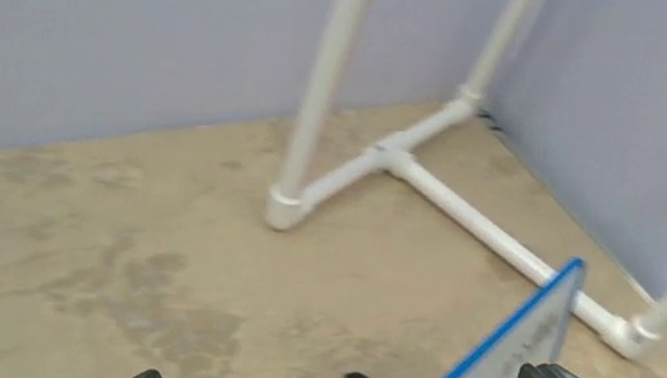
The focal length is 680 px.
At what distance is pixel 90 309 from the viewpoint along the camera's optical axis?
0.584 m

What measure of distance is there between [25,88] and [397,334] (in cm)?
42.5

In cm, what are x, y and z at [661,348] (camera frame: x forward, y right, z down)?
(73.5, 38.0, 18.4)

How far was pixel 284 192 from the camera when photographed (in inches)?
26.59

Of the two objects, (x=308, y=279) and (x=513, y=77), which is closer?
(x=308, y=279)

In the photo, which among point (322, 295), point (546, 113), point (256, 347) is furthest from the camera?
point (546, 113)

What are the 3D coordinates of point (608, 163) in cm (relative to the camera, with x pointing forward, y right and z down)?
(88.3, 36.8, -3.4)

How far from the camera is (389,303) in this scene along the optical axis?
0.676 metres

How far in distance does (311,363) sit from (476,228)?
0.912 ft

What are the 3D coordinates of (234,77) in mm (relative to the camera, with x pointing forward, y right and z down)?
(791, -109, -123)

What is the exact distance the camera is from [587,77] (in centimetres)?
89.4

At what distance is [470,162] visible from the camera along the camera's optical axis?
90.0 centimetres

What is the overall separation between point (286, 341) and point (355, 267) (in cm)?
12.6

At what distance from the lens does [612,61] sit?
2.817 ft

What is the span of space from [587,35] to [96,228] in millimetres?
649

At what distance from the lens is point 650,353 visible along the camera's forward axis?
72.4cm

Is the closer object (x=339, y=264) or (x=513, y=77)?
(x=339, y=264)

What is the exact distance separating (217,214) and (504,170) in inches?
16.14

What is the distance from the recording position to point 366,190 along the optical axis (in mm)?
801

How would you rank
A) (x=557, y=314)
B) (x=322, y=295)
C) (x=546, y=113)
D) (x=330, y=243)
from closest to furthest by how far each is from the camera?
(x=557, y=314), (x=322, y=295), (x=330, y=243), (x=546, y=113)

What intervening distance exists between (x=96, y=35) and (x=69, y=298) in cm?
25.3

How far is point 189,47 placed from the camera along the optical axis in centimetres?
73.5

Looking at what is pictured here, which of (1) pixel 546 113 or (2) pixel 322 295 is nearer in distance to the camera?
(2) pixel 322 295
